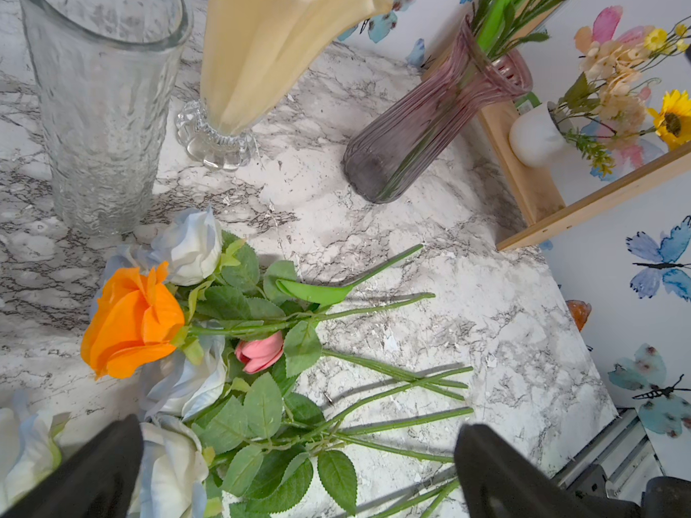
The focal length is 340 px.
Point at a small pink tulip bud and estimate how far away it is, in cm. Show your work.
Location: (258, 352)
Opposite edges: (238, 360), (282, 348)
Size in pixels = √((282 - 238)² + (360 - 348)²) = 46 px
Physical size ≈ 3.5 cm
Depth = focal length × physical size / size in pixels = 340 × 3.5 / 46 = 25.9 cm
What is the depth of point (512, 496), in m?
0.072
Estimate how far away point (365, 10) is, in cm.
22.6
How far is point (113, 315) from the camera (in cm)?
16.7
